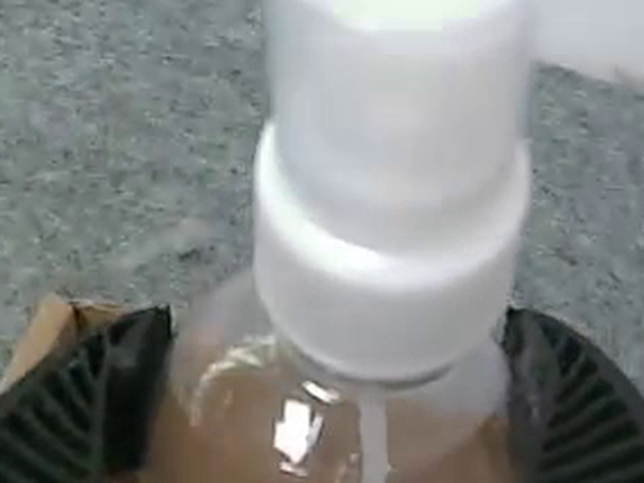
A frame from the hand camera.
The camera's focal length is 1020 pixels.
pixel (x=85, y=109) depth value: 25.5 centimeters.
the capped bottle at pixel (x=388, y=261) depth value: 7.7 centimeters.
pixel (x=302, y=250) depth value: 7.9 centimeters.
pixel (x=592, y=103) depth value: 28.5 centimeters.
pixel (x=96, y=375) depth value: 10.5 centimeters.
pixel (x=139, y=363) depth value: 10.7 centimeters.
